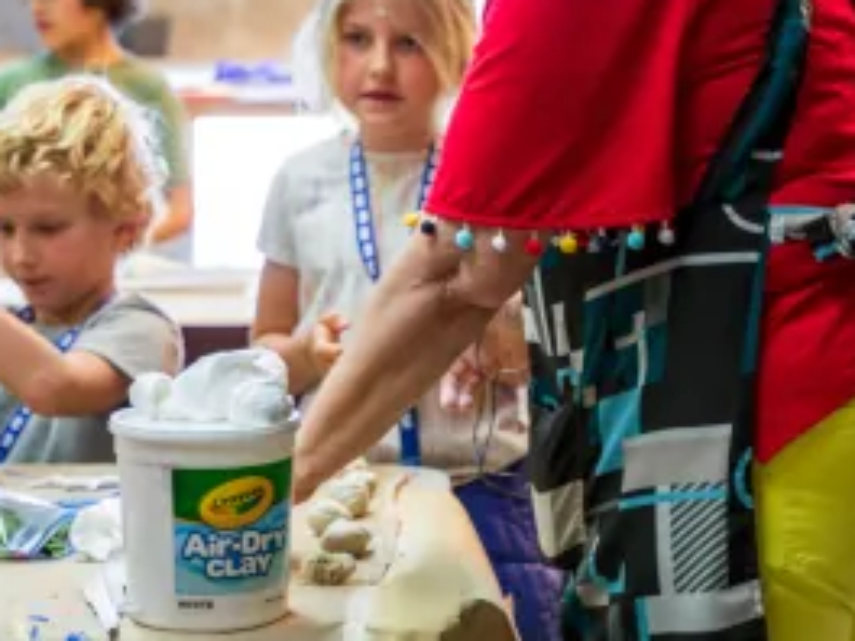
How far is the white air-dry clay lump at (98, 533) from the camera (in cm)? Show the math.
Endpoints: (102, 498), (102, 562)
Real span ≈ 5.3 cm
Apparent span = 562 - 498 = 64 px
Focal length ≈ 2390 px
Depth = focal length * real span / apparent span = 2390 * 5.3 / 64 = 197.9 cm
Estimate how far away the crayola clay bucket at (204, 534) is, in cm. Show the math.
Endpoints: (204, 426), (204, 632)
Real span ≈ 14.7 cm
Apparent span = 632 - 426 = 206 px
Depth = focal length * real span / apparent span = 2390 * 14.7 / 206 = 170.5 cm
